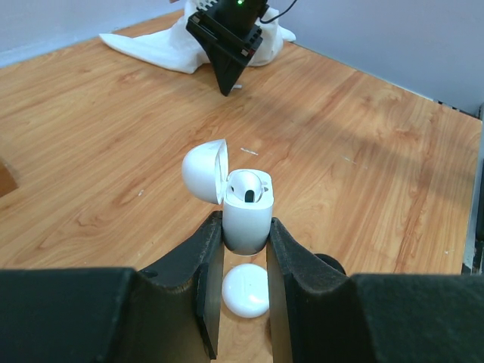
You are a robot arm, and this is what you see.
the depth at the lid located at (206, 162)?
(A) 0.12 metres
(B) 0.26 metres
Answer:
A
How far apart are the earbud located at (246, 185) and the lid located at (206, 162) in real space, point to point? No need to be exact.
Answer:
0.02 metres
